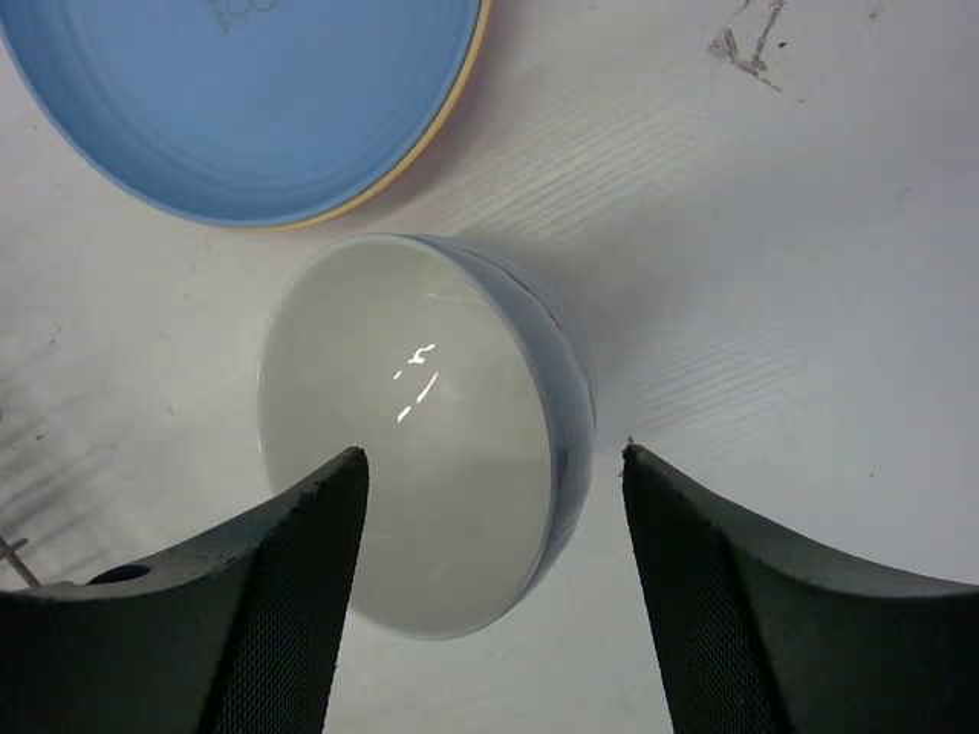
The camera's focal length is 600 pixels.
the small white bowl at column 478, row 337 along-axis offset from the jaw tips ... 103 millimetres.
